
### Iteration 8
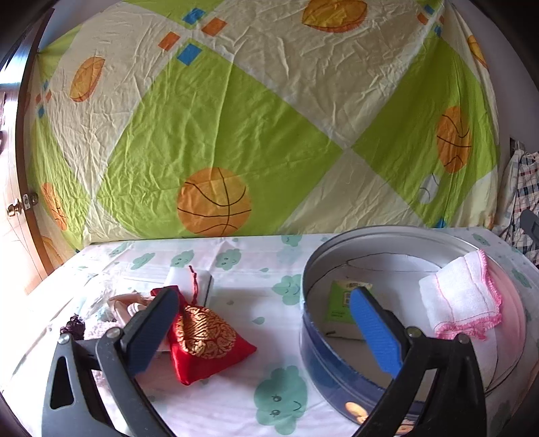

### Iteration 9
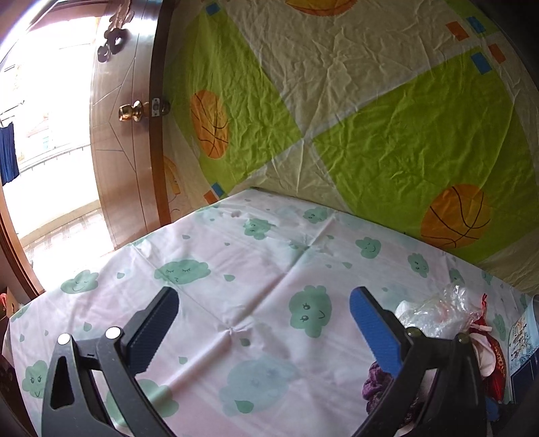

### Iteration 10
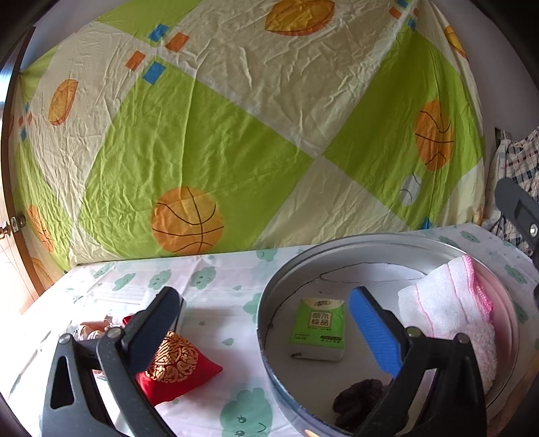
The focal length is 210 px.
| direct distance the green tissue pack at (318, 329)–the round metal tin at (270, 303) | 56 mm |
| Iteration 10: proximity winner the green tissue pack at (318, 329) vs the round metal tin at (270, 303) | The green tissue pack |
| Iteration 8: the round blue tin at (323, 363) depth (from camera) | 116 mm |
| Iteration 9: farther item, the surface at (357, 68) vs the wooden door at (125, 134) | The wooden door at (125, 134) |
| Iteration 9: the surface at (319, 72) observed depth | 259 mm |
